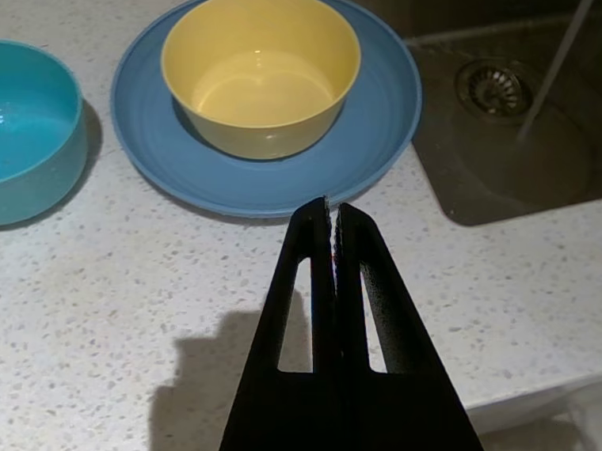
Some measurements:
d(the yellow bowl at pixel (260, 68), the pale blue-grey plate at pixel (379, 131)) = 0.10 m.
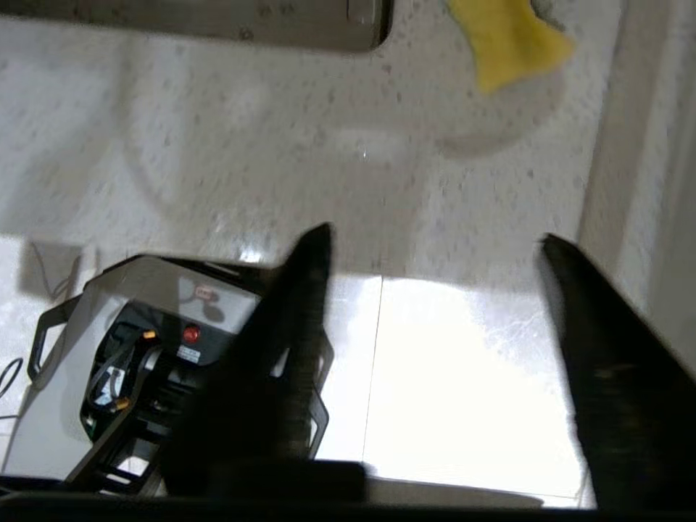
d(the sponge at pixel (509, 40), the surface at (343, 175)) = 0.10 m.
